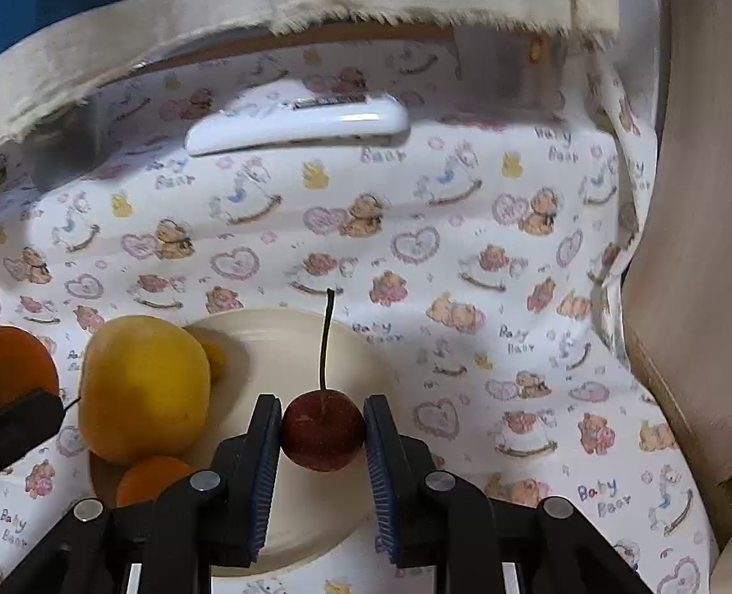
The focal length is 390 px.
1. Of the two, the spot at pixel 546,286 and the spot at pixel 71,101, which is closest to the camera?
The spot at pixel 71,101 is closer.
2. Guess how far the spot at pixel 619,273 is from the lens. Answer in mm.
It's 286 mm away.
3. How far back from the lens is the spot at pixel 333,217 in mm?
The camera is 254 mm from the spot at pixel 333,217.
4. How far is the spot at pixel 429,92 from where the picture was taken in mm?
Roughly 294 mm.
